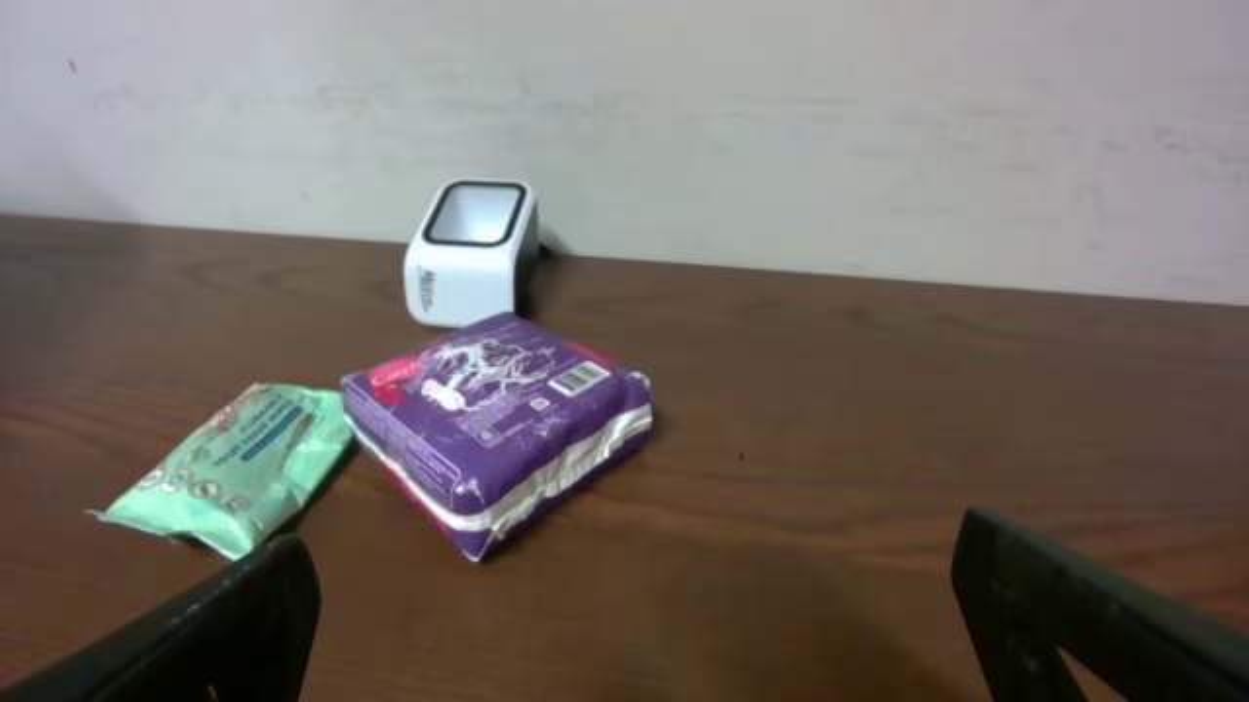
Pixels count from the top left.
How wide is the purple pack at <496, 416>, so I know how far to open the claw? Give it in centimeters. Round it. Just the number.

12

